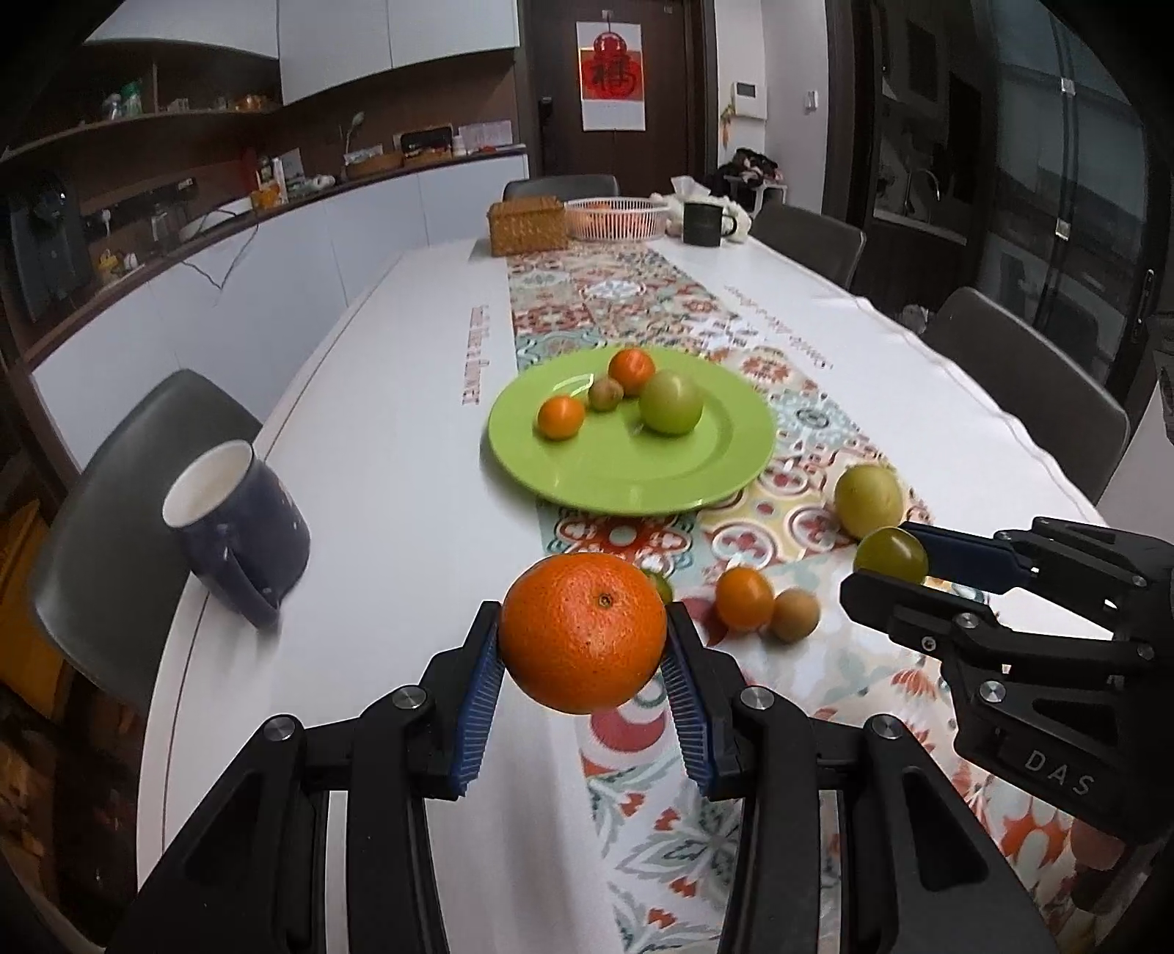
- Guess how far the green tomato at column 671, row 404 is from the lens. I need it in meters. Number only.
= 0.314
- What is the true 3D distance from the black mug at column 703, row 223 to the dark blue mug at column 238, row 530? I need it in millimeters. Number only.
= 949
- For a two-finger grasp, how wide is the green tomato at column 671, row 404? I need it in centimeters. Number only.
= 4.8
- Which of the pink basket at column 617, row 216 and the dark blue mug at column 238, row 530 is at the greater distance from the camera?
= pink basket
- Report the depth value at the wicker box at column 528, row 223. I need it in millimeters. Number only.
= 770
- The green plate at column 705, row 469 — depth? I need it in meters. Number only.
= 0.295
